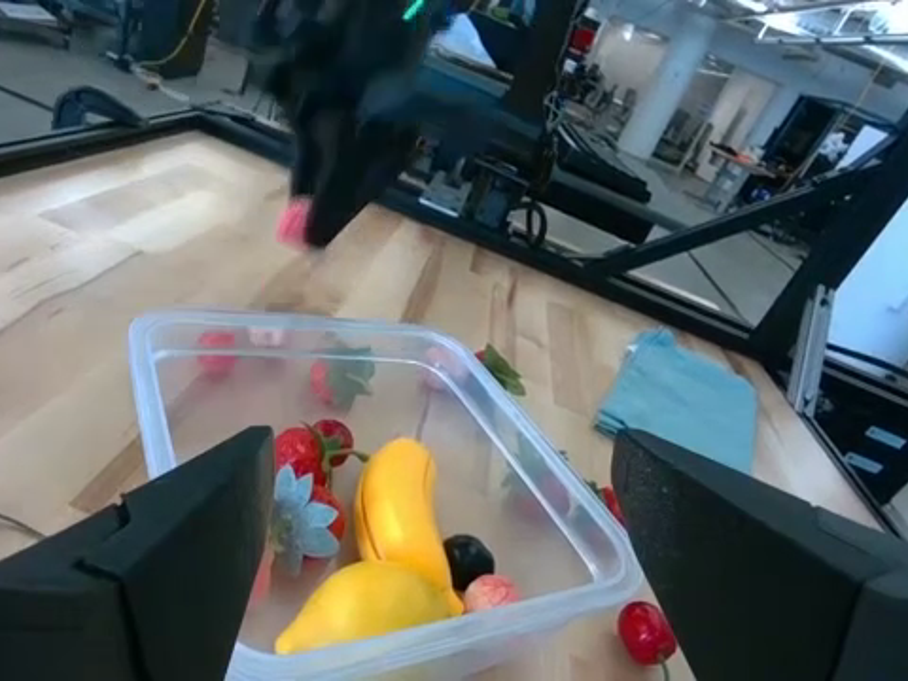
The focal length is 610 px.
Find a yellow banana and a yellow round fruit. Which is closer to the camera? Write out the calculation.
Yellow banana: at (401, 507), depth ≈ 25.3 cm
Yellow round fruit: at (345, 610), depth ≈ 20.4 cm
Compare the depths: 20.4 < 25.3
Answer: yellow round fruit
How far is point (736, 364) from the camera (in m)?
0.67
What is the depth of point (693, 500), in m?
0.08
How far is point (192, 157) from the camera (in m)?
0.65
